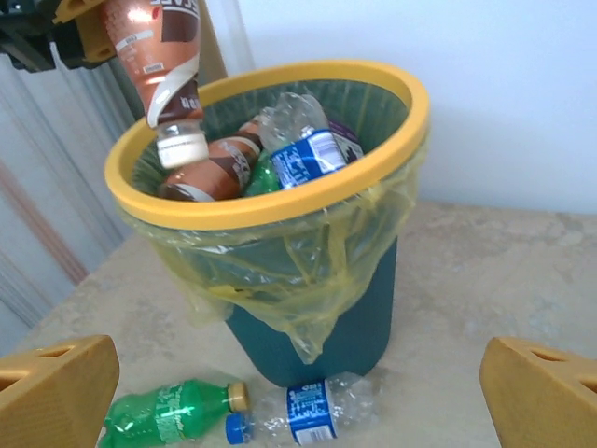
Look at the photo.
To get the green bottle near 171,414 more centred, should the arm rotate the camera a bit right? no
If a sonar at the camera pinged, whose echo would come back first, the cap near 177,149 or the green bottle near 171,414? the cap
